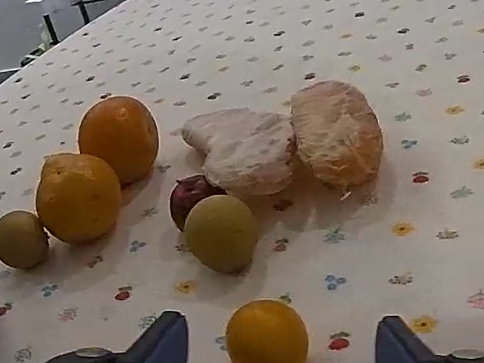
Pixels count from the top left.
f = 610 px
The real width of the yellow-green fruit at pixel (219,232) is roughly 2.7 centimeters.
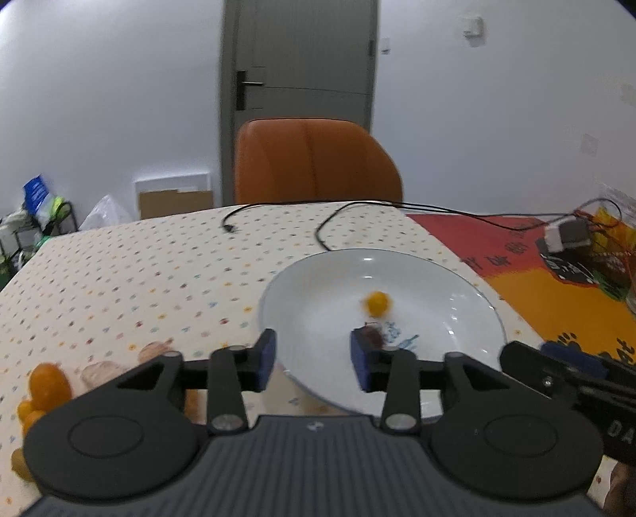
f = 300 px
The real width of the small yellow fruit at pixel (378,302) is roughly 2.5 centimeters.
